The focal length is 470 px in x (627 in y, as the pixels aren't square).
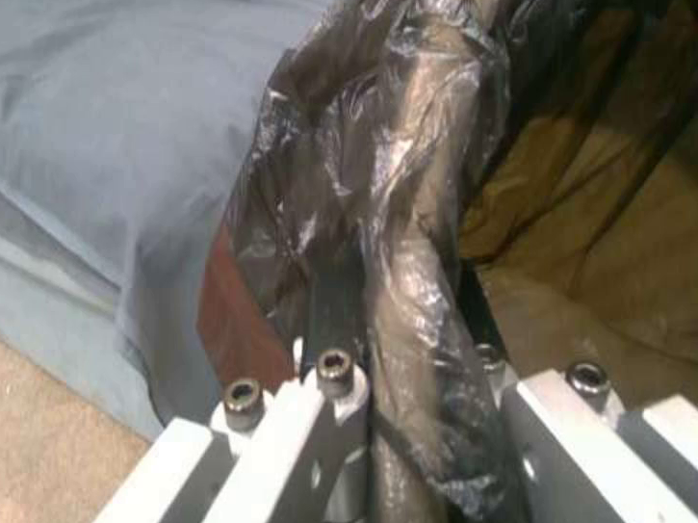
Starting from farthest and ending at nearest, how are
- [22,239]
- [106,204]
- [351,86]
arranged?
[22,239] → [106,204] → [351,86]

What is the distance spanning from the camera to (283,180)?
15.4 centimetres

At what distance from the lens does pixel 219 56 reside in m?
0.495

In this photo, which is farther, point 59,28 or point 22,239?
point 59,28

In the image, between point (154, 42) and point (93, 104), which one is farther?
point (154, 42)

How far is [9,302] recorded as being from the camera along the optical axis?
0.550 m

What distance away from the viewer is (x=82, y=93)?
16.76 inches

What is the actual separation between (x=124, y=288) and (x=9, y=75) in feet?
0.839

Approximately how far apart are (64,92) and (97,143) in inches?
3.73

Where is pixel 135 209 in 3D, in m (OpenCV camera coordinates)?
(-0.157, -0.028, 0.339)

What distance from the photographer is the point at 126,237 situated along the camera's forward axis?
1.101ft

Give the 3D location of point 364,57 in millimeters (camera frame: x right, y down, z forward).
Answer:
(4, -47, 145)

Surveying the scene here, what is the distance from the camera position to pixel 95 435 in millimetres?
568

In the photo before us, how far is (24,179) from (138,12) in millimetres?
285

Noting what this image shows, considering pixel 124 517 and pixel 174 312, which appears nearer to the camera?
pixel 124 517

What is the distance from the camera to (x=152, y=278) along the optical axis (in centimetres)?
33.7

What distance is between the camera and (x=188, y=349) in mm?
372

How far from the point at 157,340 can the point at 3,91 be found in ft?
0.827

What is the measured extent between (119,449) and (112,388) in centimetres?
6.8

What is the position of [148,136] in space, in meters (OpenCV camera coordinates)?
(-0.165, -0.077, 0.380)

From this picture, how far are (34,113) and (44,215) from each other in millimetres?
85

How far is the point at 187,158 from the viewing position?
370 millimetres

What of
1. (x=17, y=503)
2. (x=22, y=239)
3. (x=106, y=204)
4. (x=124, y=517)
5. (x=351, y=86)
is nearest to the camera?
(x=124, y=517)
